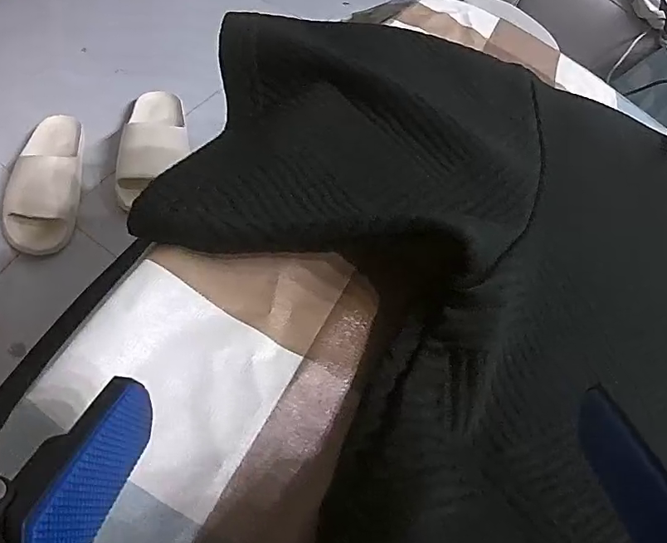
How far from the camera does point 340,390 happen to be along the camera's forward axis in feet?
0.64

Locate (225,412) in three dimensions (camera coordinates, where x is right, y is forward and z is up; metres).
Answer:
(-0.039, 0.176, -0.050)

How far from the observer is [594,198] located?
314 mm

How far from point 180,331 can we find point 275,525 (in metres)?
0.08

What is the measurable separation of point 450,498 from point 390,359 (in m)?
0.06

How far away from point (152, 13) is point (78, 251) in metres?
0.86

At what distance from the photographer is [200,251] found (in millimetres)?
208

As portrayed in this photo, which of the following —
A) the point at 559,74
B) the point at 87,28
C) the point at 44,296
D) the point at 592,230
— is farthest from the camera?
the point at 87,28

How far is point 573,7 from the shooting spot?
53.68 inches

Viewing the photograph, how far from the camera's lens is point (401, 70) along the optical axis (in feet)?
0.98

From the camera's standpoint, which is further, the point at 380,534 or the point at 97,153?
the point at 97,153

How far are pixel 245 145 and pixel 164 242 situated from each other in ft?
0.22

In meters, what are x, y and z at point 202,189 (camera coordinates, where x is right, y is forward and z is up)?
(-0.057, 0.214, 0.035)

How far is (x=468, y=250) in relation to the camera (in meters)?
0.20

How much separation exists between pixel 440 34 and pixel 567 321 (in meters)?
0.30

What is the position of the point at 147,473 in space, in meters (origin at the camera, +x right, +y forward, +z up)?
(-0.063, 0.155, -0.068)

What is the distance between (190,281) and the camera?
200 mm

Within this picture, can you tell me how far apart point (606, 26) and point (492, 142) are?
4.883 ft

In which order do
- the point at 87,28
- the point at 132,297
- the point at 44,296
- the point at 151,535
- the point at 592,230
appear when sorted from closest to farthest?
1. the point at 151,535
2. the point at 132,297
3. the point at 592,230
4. the point at 44,296
5. the point at 87,28

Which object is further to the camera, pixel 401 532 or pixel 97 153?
pixel 97 153

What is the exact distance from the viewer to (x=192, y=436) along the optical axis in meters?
0.17

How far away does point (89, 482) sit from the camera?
0.274 ft

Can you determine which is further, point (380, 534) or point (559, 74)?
point (559, 74)
